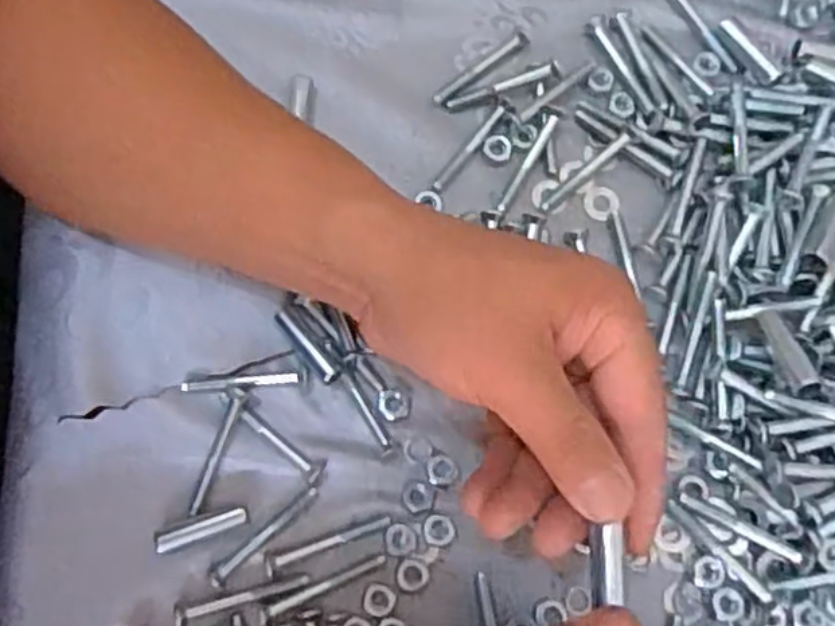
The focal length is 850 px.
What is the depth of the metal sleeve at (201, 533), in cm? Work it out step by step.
Edges: (155, 545), (247, 510)
Real size ≈ 4.1 cm
Apparent size = √((247 − 155)² + (545 − 510)²) = 98 px
Depth = focal length × real size ÷ apparent size = 850 × 4.1 ÷ 98 = 35.6 cm
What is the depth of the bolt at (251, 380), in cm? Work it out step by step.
Edges: (179, 385), (306, 376)
Real size ≈ 5.5 cm
Apparent size = √((306 − 179)² + (385 − 376)²) = 127 px
Depth = focal length × real size ÷ apparent size = 850 × 5.5 ÷ 127 = 36.8 cm
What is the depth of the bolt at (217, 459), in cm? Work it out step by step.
Edges: (239, 388), (194, 517)
Real size ≈ 5.8 cm
Apparent size = √((239 − 194)² + (517 − 388)²) = 137 px
Depth = focal length × real size ÷ apparent size = 850 × 5.8 ÷ 137 = 36.0 cm
